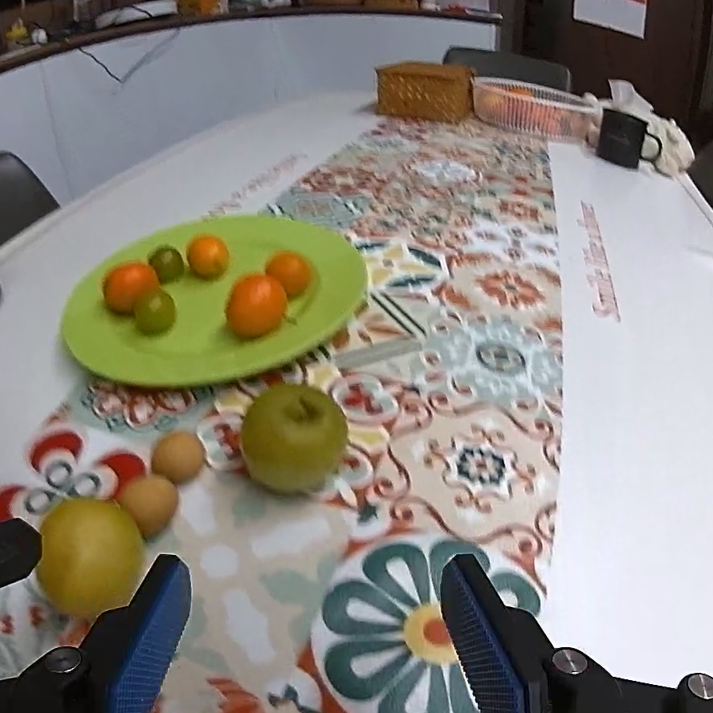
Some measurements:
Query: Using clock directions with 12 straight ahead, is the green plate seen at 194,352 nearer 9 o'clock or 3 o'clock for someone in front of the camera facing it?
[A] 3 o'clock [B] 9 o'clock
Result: [A]
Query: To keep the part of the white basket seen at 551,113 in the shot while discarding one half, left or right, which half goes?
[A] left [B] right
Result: [A]
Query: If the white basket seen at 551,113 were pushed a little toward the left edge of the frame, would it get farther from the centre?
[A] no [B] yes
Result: [A]
